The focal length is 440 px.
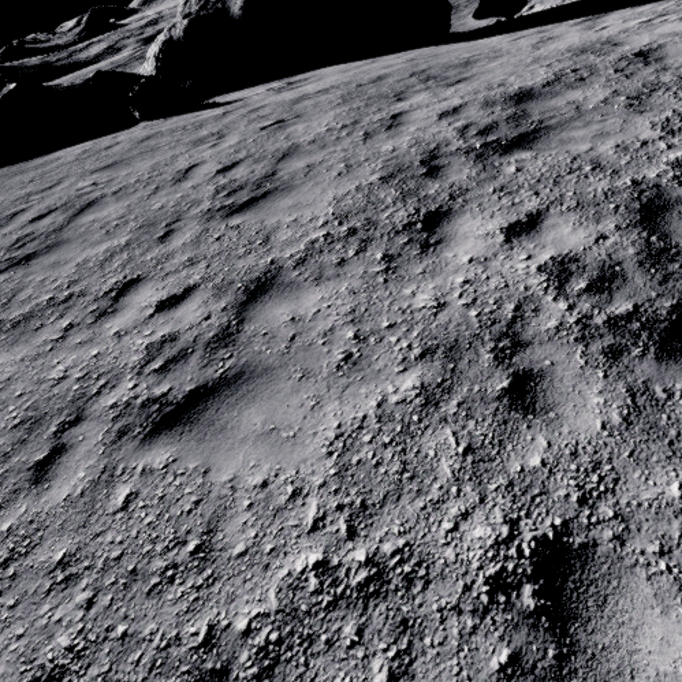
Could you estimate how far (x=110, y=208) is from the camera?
8380mm

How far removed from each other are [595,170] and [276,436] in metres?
4.83

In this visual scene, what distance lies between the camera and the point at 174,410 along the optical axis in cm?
394

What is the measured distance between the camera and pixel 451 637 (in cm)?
221

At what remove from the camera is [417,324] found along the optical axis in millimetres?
4050

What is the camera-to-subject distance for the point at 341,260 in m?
5.16

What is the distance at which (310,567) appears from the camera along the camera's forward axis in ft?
8.62

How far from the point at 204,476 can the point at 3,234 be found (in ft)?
28.0

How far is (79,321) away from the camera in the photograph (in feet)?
18.2

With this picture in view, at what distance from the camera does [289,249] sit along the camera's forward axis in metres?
5.65

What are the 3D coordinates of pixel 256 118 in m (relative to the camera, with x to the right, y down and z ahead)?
(-2.08, -5.37, 11.01)

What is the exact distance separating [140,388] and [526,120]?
668cm

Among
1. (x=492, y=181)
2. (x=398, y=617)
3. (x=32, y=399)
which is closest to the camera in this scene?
(x=398, y=617)

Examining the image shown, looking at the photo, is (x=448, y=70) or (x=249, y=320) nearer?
(x=249, y=320)

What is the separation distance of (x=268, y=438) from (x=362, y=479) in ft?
2.91

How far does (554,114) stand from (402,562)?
7.00m

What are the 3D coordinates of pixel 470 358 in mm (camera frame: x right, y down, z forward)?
(1050, 157, 3601)

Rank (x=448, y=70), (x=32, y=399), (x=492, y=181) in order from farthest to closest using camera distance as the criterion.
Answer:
(x=448, y=70)
(x=492, y=181)
(x=32, y=399)

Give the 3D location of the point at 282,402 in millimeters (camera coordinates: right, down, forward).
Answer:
(-510, 539, 3714)

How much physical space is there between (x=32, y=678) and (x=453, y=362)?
359 cm

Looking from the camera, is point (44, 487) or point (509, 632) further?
point (44, 487)

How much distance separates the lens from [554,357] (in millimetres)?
3424

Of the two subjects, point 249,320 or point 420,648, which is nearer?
point 420,648
